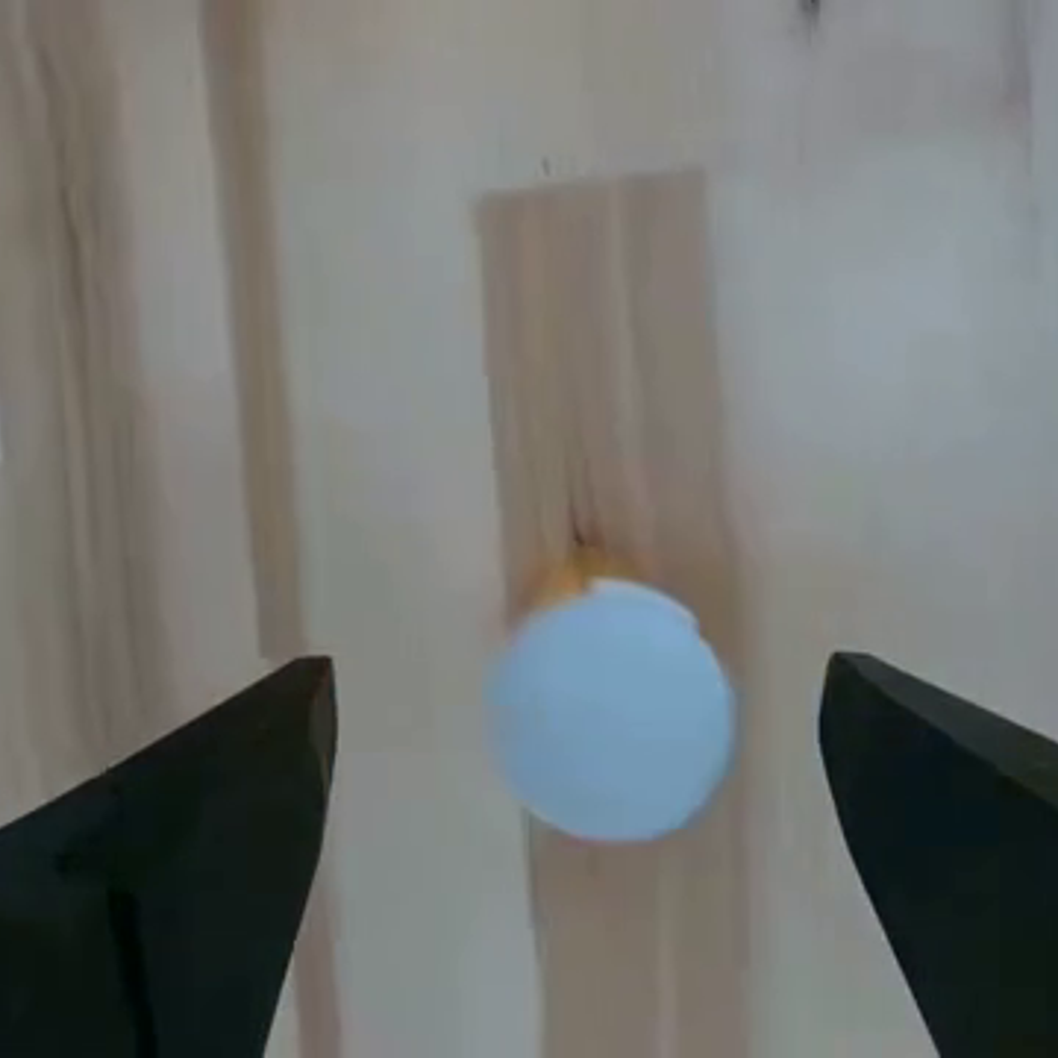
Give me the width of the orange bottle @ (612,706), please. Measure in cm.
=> around 2.6 centimeters
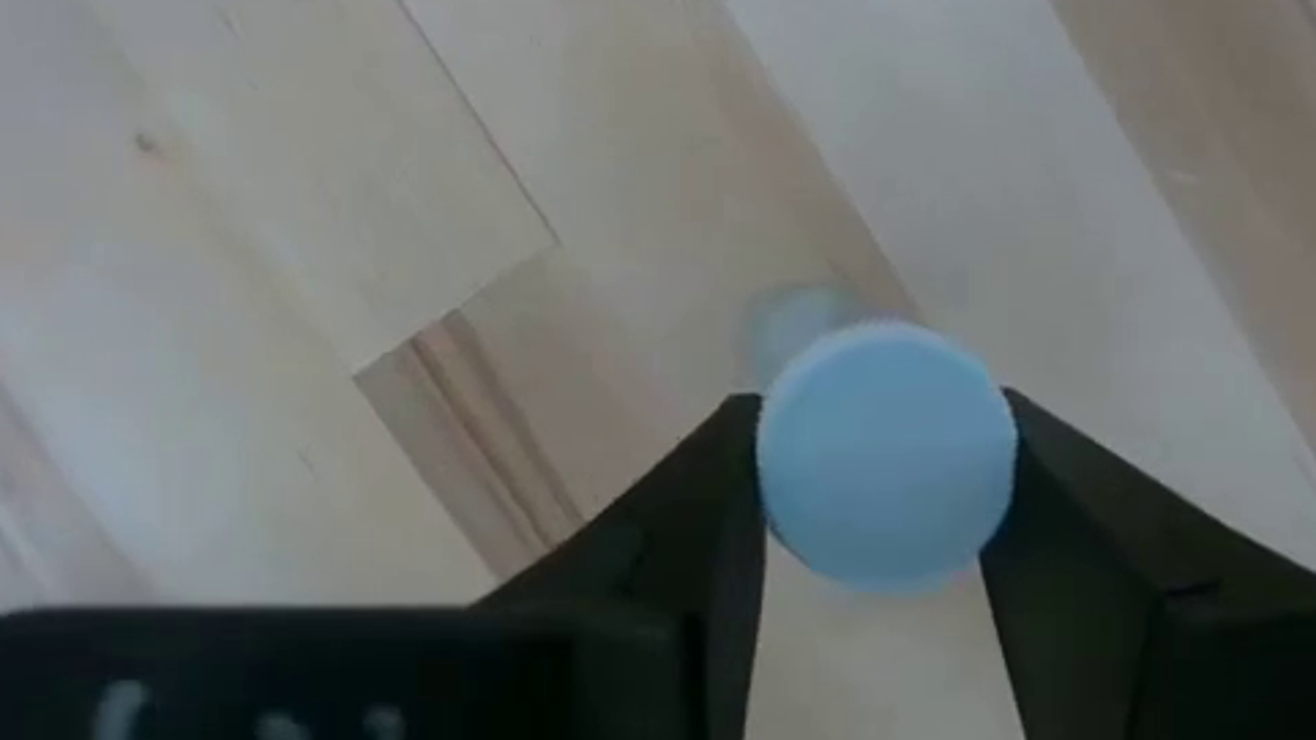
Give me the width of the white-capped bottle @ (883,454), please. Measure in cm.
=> around 2.6 centimeters
